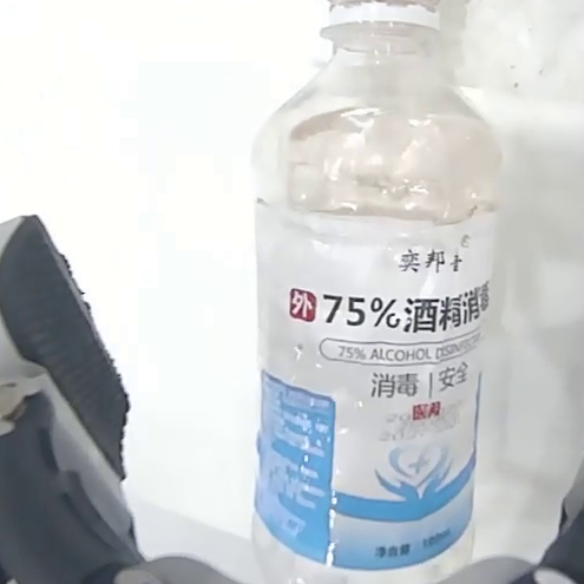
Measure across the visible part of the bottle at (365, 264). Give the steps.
Actual span ≈ 5.7 cm
Endpoints: (258, 264), (491, 265)
Span in pixels = √((491 - 258)² + (265 - 264)²) = 233 px
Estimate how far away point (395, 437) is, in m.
0.130
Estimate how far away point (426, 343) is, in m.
0.129
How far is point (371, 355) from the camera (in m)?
0.127
